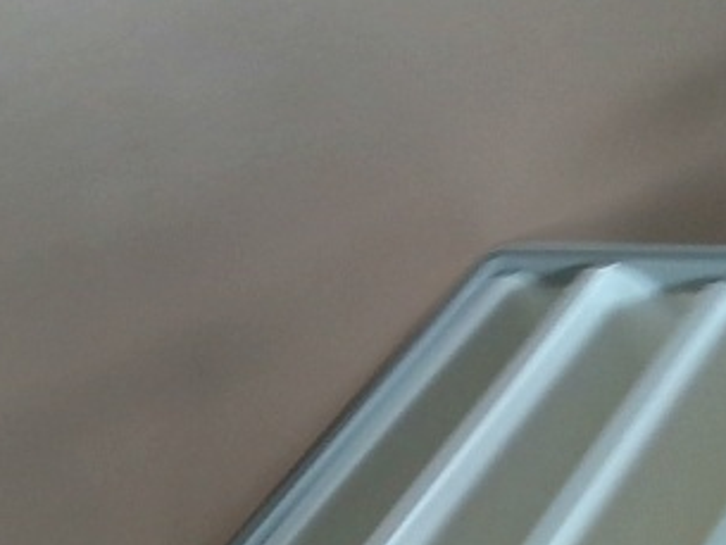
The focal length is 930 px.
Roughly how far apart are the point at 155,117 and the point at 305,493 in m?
0.20

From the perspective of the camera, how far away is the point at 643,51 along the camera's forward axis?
65.4 centimetres

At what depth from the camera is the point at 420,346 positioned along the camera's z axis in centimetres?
51.5

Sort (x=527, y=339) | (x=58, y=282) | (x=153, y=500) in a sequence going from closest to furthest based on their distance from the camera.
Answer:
(x=58, y=282), (x=153, y=500), (x=527, y=339)

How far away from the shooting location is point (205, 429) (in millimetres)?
436

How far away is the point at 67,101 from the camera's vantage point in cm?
38.9

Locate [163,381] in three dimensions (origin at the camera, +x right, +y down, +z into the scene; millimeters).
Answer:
(-93, 51, 420)

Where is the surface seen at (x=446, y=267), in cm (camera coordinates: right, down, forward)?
(4.7, -0.1, 53.8)

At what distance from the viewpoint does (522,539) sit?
38.5cm

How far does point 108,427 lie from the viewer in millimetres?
403

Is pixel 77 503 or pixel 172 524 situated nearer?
pixel 77 503

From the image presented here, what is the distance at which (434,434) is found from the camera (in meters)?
0.47

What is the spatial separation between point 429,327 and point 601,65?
0.22 metres

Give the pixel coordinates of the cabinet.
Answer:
(677,517)

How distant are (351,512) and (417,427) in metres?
0.06

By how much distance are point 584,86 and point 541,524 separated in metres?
0.34

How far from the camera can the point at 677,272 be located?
46.7 cm
